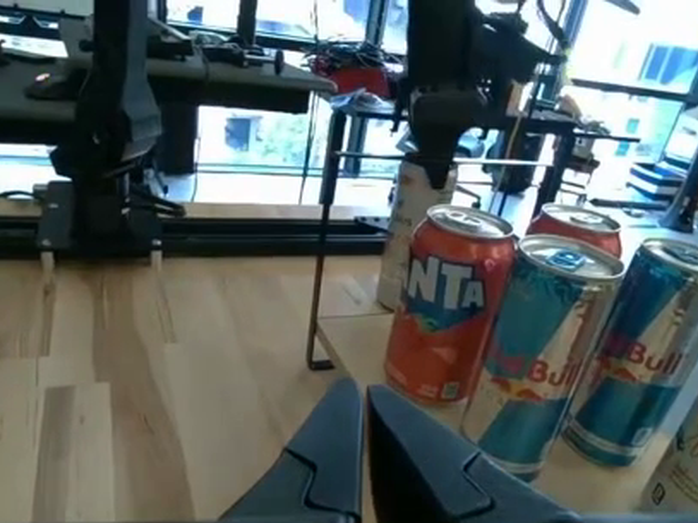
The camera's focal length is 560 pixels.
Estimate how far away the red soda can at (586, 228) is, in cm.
36.0
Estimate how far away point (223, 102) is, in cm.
98.1
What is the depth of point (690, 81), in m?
4.54
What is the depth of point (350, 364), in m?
0.41
